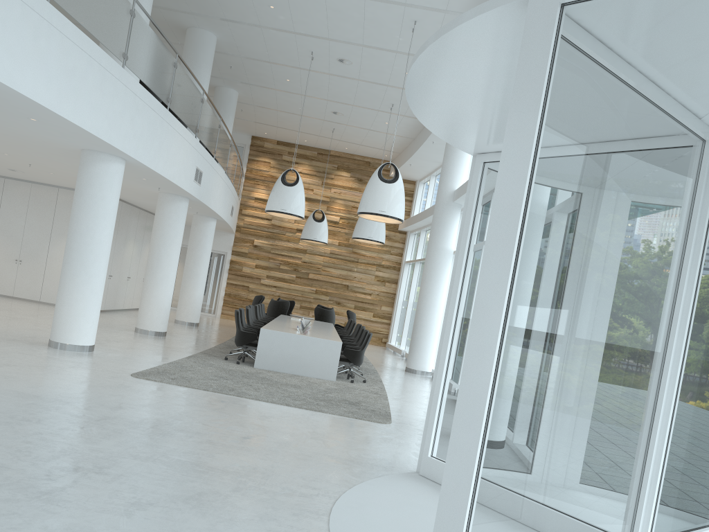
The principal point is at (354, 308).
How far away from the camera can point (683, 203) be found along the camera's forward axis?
7.95 ft

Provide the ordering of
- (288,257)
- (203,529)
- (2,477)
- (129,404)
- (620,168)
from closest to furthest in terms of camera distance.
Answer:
(620,168)
(203,529)
(2,477)
(129,404)
(288,257)

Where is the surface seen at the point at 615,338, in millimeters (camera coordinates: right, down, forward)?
(1069, 122, 2511)

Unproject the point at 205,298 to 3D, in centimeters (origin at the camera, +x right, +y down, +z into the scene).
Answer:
(-542, -35, 2240)

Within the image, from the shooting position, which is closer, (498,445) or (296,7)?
(498,445)

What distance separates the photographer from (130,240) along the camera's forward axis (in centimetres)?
1780

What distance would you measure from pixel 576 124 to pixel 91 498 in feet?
11.8

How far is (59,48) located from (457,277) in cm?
529

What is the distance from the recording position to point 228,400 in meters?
7.83

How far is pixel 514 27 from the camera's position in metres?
3.25

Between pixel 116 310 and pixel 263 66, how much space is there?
8.06 metres

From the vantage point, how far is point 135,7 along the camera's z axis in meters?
9.43

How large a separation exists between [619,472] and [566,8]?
204 cm

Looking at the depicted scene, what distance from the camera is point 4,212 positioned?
16.0m

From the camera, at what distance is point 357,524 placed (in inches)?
170

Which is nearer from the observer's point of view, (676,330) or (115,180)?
(676,330)

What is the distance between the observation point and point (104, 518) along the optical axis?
369cm

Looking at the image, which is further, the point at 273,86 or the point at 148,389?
the point at 273,86

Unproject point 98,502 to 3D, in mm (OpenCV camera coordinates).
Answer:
(-1631, 1236, 3915)

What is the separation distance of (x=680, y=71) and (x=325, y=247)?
20.1 m

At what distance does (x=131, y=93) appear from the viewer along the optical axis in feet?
29.6

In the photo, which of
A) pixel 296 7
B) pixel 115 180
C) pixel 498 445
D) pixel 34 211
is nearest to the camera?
pixel 498 445

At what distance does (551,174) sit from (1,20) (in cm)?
596
